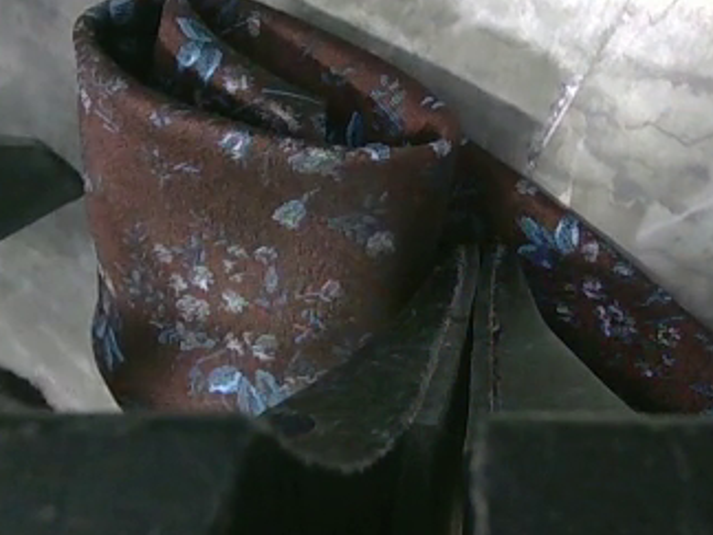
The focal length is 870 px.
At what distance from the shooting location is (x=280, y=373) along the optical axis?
14.1 cm

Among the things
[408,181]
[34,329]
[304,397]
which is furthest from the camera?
[34,329]

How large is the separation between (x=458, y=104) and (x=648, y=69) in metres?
0.034

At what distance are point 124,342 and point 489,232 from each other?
0.063 metres

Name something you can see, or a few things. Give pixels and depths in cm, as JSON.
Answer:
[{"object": "coil", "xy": [265, 210], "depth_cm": 12.6}, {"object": "flat strip", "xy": [672, 331], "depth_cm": 13.3}]

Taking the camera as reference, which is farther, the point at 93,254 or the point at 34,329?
the point at 34,329

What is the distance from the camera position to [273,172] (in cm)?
12.2

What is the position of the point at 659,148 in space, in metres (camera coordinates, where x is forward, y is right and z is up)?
(0.124, 0.045, 0.018)

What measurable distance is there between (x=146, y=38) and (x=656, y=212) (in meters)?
0.087

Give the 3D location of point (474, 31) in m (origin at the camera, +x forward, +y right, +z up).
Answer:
(0.134, 0.018, 0.037)

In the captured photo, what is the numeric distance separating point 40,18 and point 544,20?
0.400 ft

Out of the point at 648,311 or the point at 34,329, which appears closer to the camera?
the point at 648,311

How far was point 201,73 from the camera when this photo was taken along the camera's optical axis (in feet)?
0.438

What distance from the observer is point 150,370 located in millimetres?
152

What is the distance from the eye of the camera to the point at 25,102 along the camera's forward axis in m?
0.215

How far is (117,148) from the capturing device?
132mm

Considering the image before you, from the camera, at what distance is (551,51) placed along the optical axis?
0.127 metres

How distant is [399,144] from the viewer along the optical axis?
0.440ft
